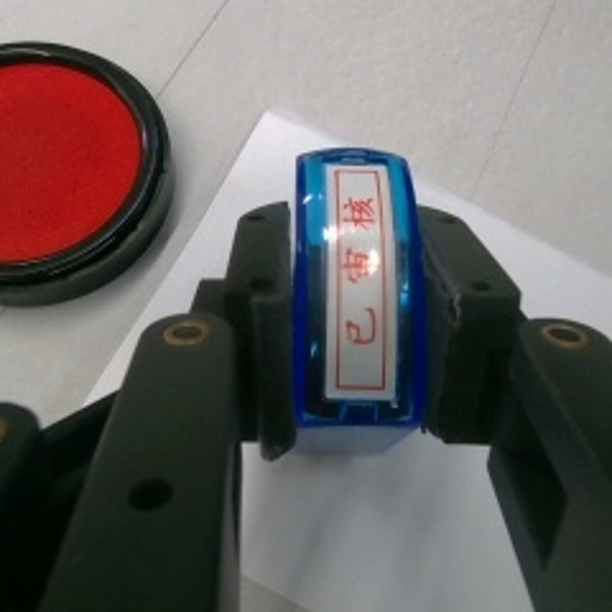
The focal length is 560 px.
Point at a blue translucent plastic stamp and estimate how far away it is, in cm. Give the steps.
Position in the image: (358, 284)
Edges: (359, 149), (359, 424)
Size in the image = 424 - 149 = 275 px
Physical size: about 4.9 cm
Depth = focal length * physical size / size in the image = 560 * 4.9 / 275 = 10.0 cm
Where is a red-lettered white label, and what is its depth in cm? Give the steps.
Position in the image: (363, 317)
Edges: (360, 167), (360, 396)
Size in the image = 396 - 167 = 229 px
Physical size: about 4.0 cm
Depth = focal length * physical size / size in the image = 560 * 4.0 / 229 = 9.8 cm
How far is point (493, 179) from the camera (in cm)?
15.6
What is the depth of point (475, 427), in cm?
8.9
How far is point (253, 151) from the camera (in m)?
0.151
